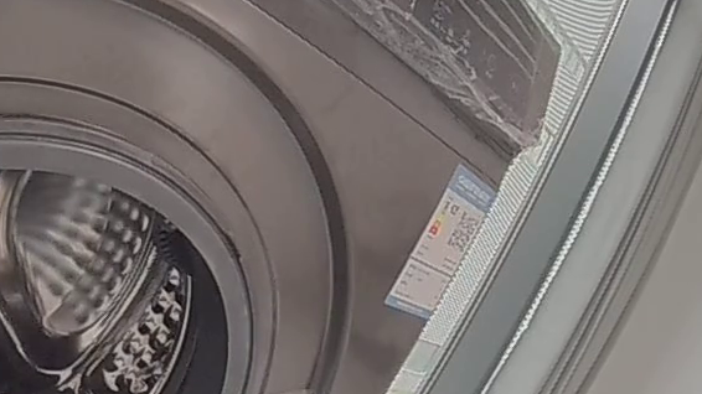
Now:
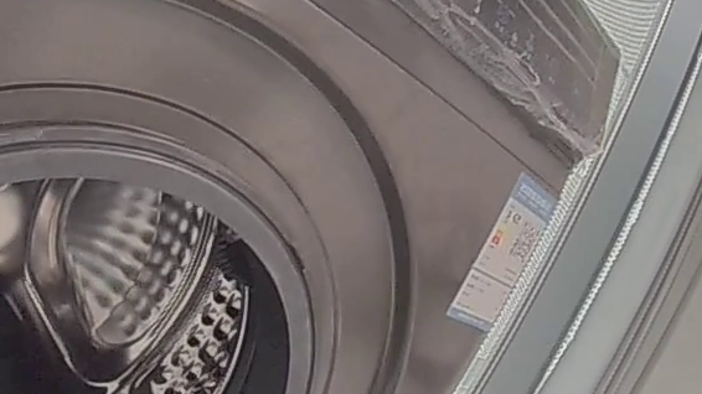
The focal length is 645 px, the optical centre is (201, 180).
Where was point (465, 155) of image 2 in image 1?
[401, 148]
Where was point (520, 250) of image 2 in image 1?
[458, 241]
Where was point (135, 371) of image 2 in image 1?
[88, 358]
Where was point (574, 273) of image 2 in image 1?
[529, 262]
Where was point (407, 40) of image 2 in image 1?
[341, 35]
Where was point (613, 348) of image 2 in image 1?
[567, 336]
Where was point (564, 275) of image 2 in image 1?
[519, 264]
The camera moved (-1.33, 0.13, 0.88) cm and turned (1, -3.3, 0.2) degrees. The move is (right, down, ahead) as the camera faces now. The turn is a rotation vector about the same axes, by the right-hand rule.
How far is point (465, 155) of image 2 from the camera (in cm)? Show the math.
Same point in image 1: (401, 148)
Lens distortion: too large to triangulate
Estimated depth: about 37.4 cm
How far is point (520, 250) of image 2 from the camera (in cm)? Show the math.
Same point in image 1: (458, 241)
Lens distortion: too large to triangulate
Estimated depth: about 43.5 cm
